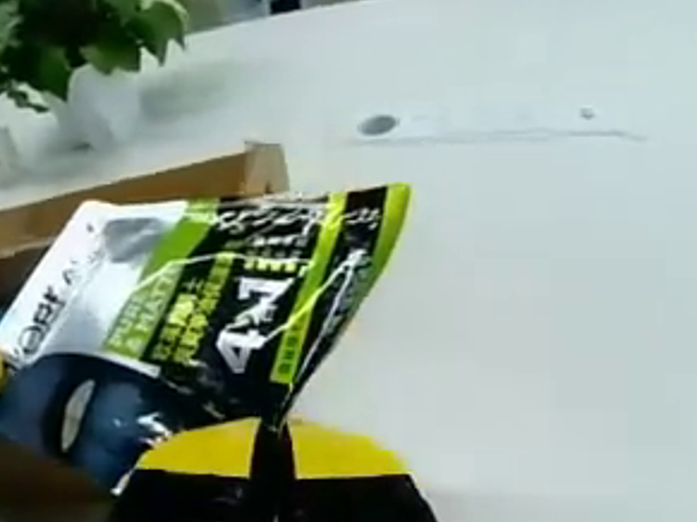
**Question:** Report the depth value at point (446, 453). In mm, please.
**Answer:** About 237 mm

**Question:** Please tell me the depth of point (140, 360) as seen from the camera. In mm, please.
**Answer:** About 153 mm

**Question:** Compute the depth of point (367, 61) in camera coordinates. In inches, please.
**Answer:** About 26.7 in

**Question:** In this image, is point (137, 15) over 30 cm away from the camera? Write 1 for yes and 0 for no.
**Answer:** 1

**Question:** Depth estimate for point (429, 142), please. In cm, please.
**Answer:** About 46.4 cm

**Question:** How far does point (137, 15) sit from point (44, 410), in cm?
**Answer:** About 62.1 cm

